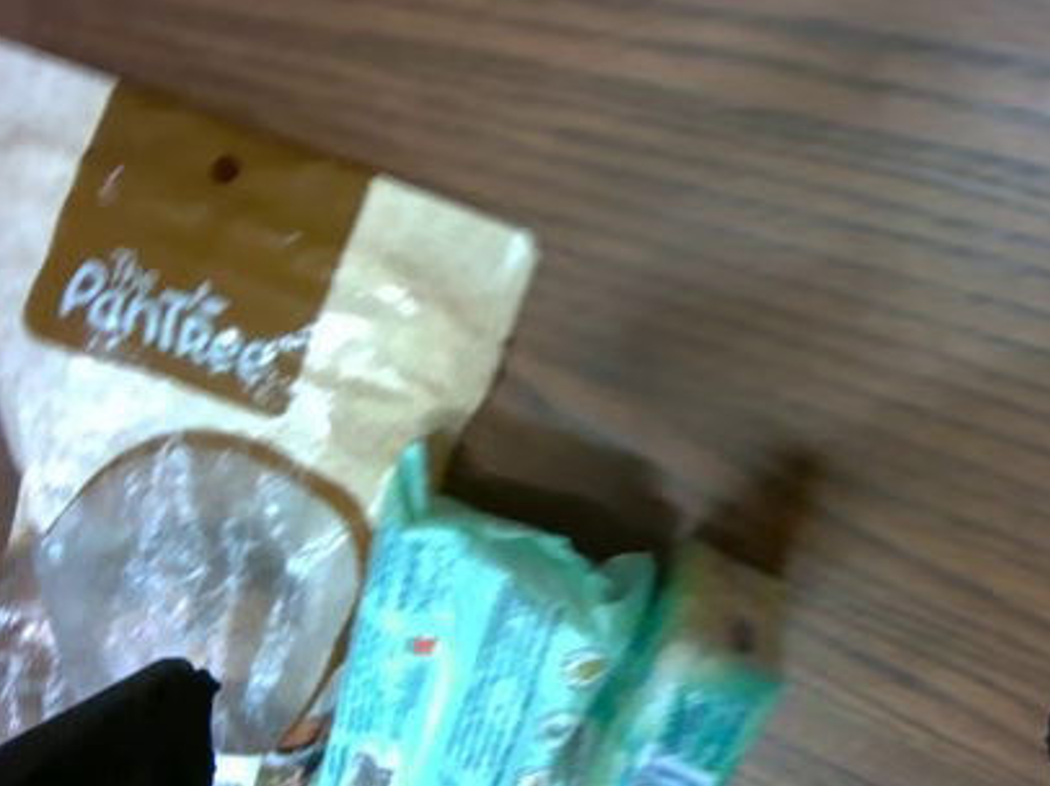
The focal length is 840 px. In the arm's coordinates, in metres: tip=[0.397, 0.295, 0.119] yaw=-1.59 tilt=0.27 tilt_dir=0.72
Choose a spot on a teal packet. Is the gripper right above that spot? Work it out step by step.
Teal packet: at (497, 624)
Going straight down, the gripper lands at: (745, 428)
Error right in the picture ~ -0.057 m
Error up in the picture ~ -0.046 m
Picture right, in the arm's axes = (cos(yaw), sin(yaw)) = (cos(-1.59), sin(-1.59)) = (-0.019, -1.000)
Picture up, in the arm's axes = (-sin(yaw), cos(yaw)) = (1.000, -0.019)
Move = error right * picture right + error up * picture up = -0.057 * (-0.019, -1.000) + (-0.046) * (1.000, -0.019) = (-0.045, 0.058) m
New position = tip + move = (0.397, 0.295) + (-0.045, 0.058) = (0.352, 0.353) m
Length of the move = sqrt((-0.045)**2 + 0.058**2) = 0.073 m
Lined up (within 0.02 m)? 0.073 >= 0.02, so no
